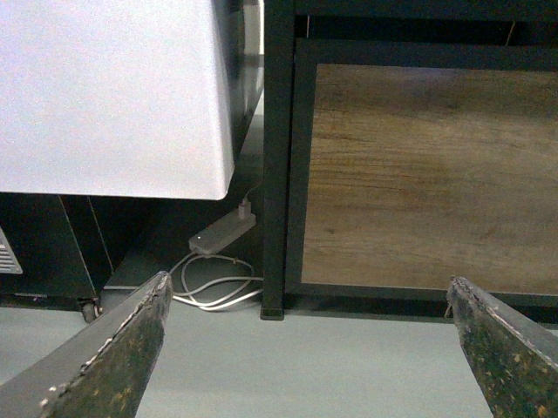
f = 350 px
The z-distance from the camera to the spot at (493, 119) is 49 centimetres.
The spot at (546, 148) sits 51 centimetres from the camera.
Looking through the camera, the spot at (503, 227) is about 58 centimetres away.
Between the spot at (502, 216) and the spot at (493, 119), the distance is 17 centimetres.
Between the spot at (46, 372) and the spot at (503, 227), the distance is 67 centimetres.
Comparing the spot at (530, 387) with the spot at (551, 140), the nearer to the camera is the spot at (530, 387).
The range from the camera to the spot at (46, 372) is 6 centimetres.
